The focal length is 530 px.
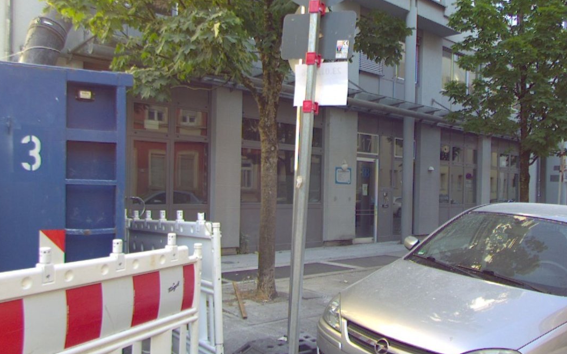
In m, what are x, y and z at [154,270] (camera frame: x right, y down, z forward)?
(-2.14, 1.51, 8.90)

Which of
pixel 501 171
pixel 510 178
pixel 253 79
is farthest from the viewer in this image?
pixel 501 171

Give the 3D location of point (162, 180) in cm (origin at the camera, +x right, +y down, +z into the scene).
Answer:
(-234, 7, 1040)

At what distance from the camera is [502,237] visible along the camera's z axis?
13.2 ft

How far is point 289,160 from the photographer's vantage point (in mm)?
14554

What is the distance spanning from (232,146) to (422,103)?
553 cm

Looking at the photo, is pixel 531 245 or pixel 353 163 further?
pixel 353 163

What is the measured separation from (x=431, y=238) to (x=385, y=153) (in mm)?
13976

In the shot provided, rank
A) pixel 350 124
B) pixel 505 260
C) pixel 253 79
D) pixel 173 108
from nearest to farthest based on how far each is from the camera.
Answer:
pixel 505 260 < pixel 253 79 < pixel 173 108 < pixel 350 124

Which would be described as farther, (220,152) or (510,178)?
(510,178)

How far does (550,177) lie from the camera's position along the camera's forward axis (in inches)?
990

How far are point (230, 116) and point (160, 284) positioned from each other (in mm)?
4618

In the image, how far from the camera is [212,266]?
9504mm

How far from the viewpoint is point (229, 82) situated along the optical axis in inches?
429

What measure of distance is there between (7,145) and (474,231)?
3351 mm

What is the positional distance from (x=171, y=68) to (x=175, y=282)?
3369 millimetres

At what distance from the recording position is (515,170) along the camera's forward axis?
2049cm

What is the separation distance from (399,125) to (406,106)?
1895 mm

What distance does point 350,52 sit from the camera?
8.94ft

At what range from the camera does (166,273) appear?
8.71 m

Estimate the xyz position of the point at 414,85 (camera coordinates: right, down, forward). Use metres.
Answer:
(3.59, -2.40, 14.56)

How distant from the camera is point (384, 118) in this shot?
49.5 ft

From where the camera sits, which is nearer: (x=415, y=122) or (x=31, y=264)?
(x=31, y=264)
